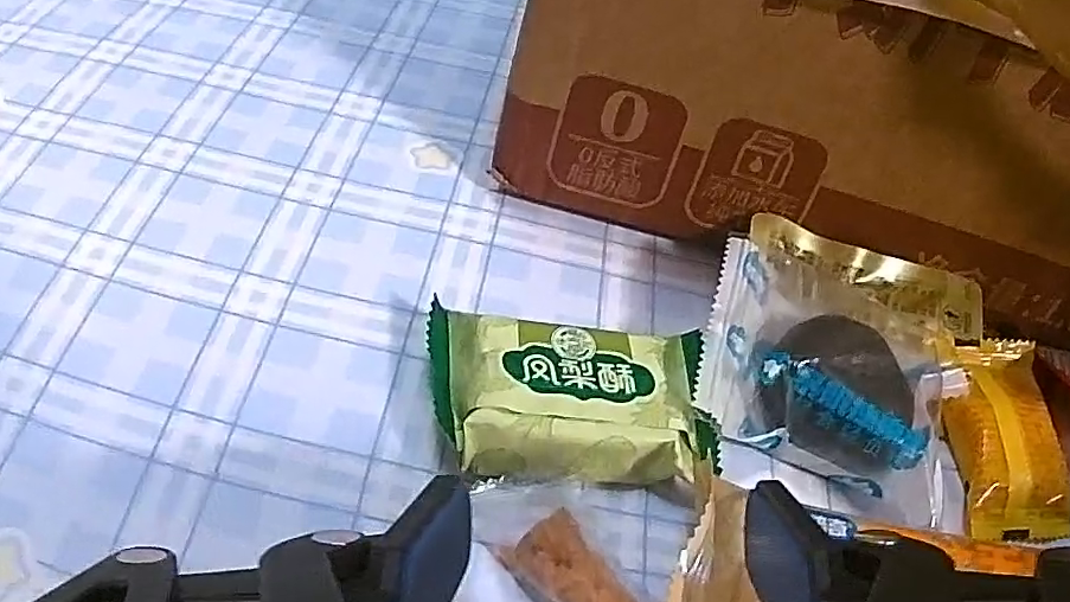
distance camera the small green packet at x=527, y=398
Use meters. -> Approximately 0.206 meters.
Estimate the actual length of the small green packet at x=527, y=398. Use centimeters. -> Looks like 6.9 centimeters.
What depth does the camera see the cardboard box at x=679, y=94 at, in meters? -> That's 0.251 meters.
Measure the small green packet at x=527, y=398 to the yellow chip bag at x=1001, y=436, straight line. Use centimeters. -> ~14.2 centimeters
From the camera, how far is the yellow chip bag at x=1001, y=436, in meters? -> Maybe 0.242 meters.
